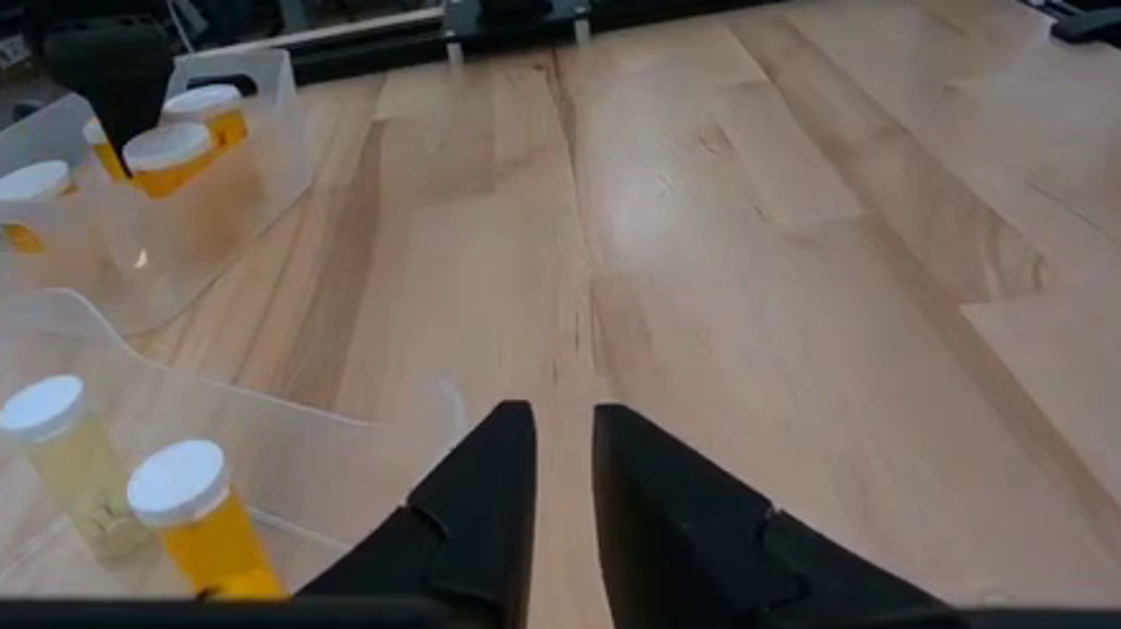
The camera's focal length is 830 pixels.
Q1. I want to know how far the white cap @ (x=179, y=480) is from the bottle @ (x=49, y=424).
A1. 6.7 centimeters

Q2. What distance separates the white cap @ (x=179, y=480) from the camera?
A2. 22.0 centimeters

Q3. Please work out how wide the bottle @ (x=49, y=424) is.
A3. 2.4 centimeters

Q4. I'm about to grab the white cap @ (x=179, y=480). How wide is it?
A4. 2.6 centimeters

